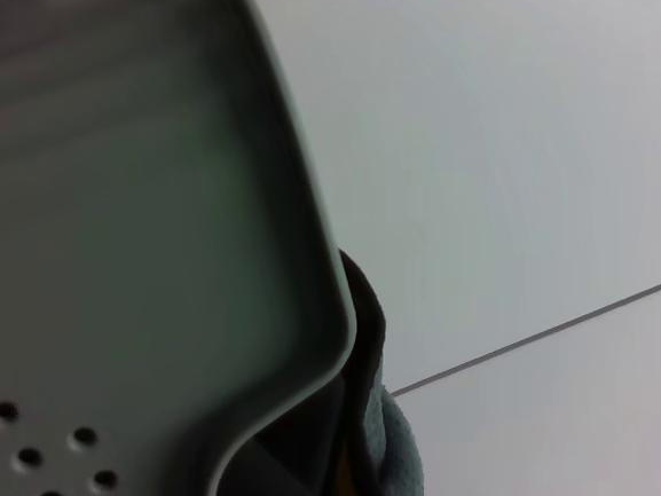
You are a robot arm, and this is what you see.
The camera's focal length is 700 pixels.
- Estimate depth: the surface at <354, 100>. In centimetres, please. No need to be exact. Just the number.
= 44
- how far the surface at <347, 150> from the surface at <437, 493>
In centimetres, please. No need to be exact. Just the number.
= 25
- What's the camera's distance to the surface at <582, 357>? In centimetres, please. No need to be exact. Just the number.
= 51
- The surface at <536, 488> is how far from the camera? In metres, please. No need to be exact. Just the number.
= 0.52
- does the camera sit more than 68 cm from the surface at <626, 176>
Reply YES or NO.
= NO
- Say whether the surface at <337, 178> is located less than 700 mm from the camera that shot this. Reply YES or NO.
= YES
